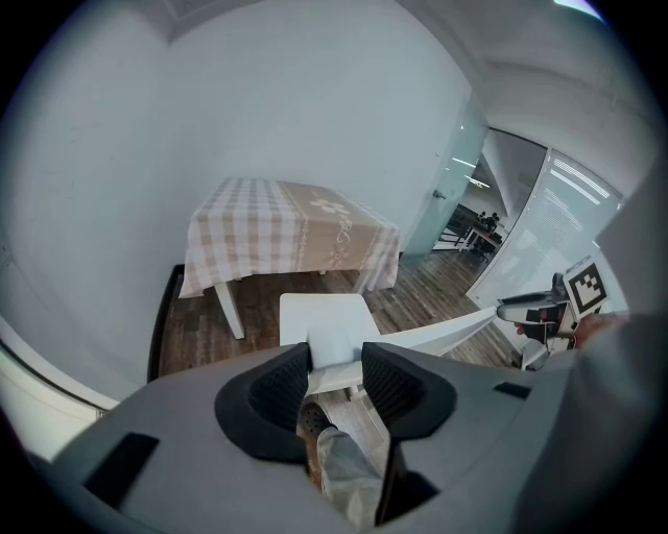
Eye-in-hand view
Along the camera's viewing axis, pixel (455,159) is 133.5 centimetres out.
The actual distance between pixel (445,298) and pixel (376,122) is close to 197.1 centimetres.
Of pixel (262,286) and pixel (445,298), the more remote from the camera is pixel (445,298).
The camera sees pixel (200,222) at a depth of 34.6 centimetres.
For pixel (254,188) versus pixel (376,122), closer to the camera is pixel (254,188).
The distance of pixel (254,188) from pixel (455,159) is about 207.4 centimetres.
